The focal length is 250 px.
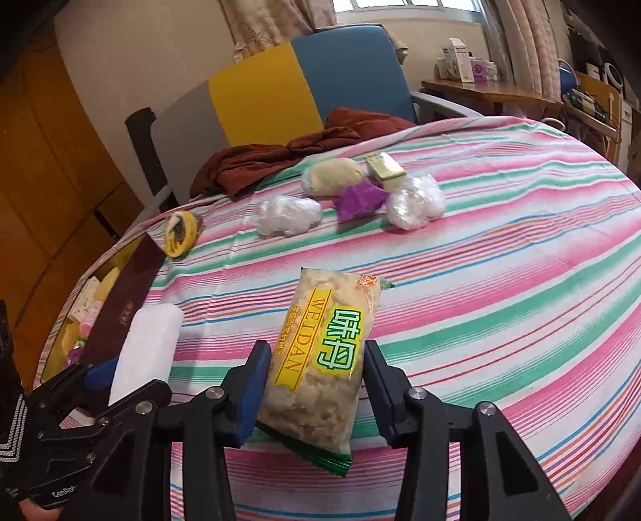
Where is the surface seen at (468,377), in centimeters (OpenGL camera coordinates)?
(9.0, -5.7, -11.4)

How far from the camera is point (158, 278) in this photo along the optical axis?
1.032 feet

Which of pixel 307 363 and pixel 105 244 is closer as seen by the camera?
pixel 307 363

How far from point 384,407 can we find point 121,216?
5.382 feet

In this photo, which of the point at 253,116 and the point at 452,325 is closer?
the point at 452,325

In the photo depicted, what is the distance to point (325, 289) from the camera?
0.447 ft

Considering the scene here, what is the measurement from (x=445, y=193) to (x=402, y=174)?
55mm

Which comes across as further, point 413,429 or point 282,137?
point 282,137

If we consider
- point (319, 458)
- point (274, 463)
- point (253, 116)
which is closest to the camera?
point (319, 458)

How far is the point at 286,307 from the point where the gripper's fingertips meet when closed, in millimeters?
72

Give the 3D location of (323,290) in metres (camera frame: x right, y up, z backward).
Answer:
(0.005, -0.006, -0.136)

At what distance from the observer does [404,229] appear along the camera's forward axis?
0.718 ft

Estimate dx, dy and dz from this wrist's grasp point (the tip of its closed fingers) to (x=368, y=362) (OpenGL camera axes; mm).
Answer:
(23, 0, 27)

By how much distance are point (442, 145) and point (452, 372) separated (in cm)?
36.2

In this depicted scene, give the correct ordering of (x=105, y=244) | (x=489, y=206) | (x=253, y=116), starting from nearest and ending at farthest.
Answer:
(x=489, y=206)
(x=253, y=116)
(x=105, y=244)

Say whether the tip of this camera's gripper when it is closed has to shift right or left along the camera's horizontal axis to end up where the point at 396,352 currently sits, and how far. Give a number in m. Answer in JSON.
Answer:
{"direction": "right", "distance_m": 0.050}

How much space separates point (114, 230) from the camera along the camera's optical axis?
3.446 feet

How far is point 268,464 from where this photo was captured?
11.4 cm

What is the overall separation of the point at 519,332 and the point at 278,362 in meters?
0.15

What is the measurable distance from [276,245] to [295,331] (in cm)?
15.8

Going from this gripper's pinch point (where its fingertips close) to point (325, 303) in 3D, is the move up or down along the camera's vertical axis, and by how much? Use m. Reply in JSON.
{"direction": "up", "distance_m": 0.024}

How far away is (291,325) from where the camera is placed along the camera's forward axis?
125 millimetres

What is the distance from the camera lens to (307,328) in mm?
121

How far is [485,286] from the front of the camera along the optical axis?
14.9 centimetres

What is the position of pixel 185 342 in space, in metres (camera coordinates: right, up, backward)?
(-0.121, -0.058, -0.203)

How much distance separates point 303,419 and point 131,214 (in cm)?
167.9

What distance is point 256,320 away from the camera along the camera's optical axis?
197mm
